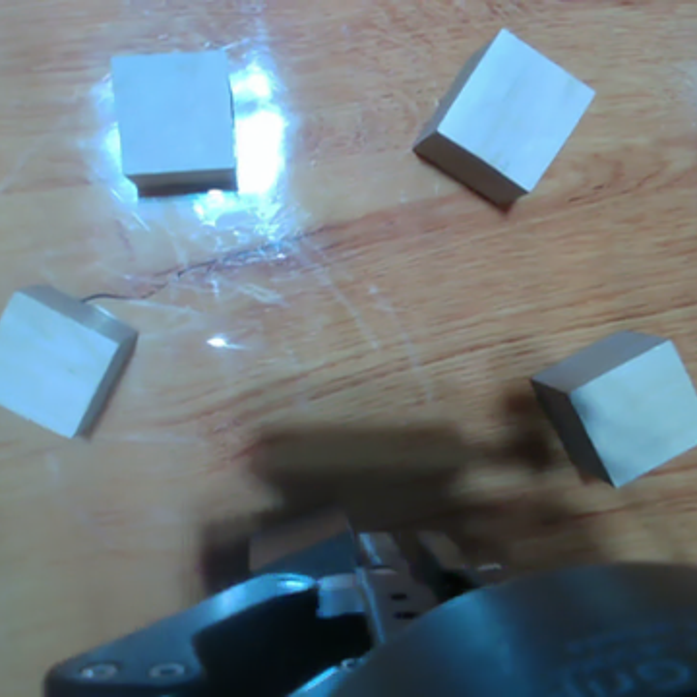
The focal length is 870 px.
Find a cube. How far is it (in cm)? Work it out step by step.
Pixel: (492, 136)
Endpoints: (462, 181), (545, 57)
Size in the image = √((545 − 462)² + (181 − 57)²) = 149 px
True size ≈ 6.3 cm
Distance from the camera = focal length × true size / size in the image = 870 × 6.3 / 149 = 36.8 cm
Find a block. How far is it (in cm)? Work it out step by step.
Pixel: (618, 395)
Endpoints: (591, 345), (656, 466)
Size in the image = √((656 − 591)² + (466 − 345)²) = 137 px
True size ≈ 6.3 cm
Distance from the camera = focal length × true size / size in the image = 870 × 6.3 / 137 = 40.0 cm
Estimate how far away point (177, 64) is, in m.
0.36
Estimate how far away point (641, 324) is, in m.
0.43
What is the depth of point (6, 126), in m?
0.41
